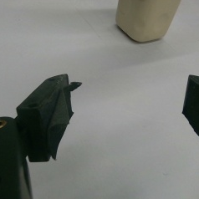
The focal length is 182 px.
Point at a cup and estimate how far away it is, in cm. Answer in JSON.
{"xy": [146, 18], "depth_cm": 28.0}
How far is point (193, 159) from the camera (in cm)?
19.4
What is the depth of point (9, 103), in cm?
18.9
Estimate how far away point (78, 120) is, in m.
0.19
